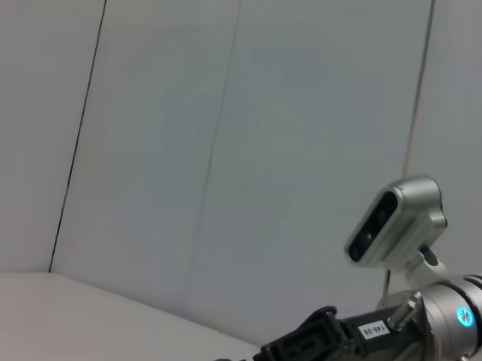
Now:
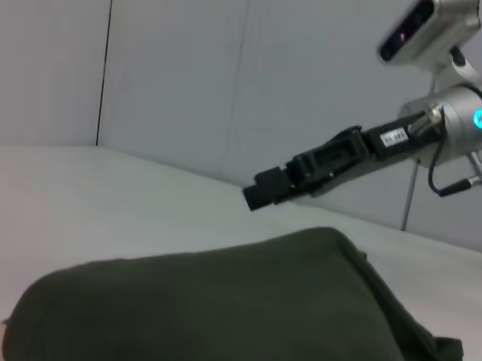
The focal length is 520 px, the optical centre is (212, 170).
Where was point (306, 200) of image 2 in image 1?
hidden
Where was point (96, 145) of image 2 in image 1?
[47, 272]
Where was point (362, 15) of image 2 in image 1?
[323, 162]
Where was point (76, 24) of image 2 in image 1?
[41, 149]
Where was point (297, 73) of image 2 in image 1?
[261, 211]
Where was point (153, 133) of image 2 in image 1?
[110, 263]
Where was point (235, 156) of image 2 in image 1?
[195, 291]
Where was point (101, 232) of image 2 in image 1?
out of view
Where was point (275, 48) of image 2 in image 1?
[239, 185]
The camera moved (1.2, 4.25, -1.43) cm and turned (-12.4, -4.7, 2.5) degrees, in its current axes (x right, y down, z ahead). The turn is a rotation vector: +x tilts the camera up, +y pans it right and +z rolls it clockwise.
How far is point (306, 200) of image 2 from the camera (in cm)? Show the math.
Match in image 1: hidden, so can't triangulate
Depth ≈ 97.9 cm
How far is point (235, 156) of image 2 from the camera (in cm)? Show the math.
Match in image 1: (195, 291)
Lens distortion: small
With the camera's turn undone = (195, 291) rotated by (12.4, 4.7, -2.5) degrees = (240, 176)
Shift in y = 176 − 156 = 20 px
Pixels from centre = 176 − 170 = 6 px
Depth = (focal length × move down − pixels from centre × move ahead) / shift = (520 × 4.25 − 6 × (-1.43)) / 20 = (2210 − (-8.58)) / 20 = 2218.58 / 20 = 110.9 cm
